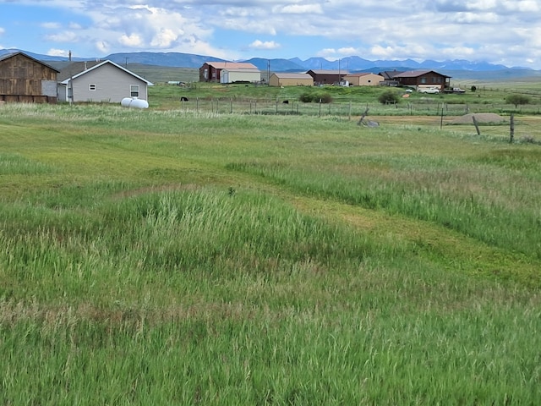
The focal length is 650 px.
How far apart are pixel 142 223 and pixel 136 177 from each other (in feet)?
23.1

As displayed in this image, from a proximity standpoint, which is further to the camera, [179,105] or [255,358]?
[179,105]

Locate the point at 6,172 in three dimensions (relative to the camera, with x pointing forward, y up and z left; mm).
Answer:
(16734, 797, 6823)

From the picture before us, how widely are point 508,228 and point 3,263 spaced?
830 centimetres

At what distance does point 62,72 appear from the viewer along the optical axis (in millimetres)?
67062

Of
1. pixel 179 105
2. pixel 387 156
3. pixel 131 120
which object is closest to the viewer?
pixel 387 156

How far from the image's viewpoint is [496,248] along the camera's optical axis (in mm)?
10703

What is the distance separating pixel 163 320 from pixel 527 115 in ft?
220

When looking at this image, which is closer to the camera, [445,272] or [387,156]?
[445,272]

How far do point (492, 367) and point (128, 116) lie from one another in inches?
1643

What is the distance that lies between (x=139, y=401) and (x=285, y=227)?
6312 millimetres

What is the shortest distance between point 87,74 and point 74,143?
40.6m

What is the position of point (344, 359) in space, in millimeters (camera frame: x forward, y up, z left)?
(4668, -1130, -533)

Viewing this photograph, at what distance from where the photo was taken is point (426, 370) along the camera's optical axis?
4.55m

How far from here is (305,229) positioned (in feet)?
33.6

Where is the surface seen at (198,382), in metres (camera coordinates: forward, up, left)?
(4.30, -1.19, 0.48)

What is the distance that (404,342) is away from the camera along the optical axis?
525 cm

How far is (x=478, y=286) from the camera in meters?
8.16

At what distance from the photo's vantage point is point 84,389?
411 centimetres

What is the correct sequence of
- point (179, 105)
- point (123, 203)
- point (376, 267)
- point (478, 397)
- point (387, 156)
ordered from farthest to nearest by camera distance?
point (179, 105) > point (387, 156) > point (123, 203) > point (376, 267) > point (478, 397)

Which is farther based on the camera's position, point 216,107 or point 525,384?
point 216,107

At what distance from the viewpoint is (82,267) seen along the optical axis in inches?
302

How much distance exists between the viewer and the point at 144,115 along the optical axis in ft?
148
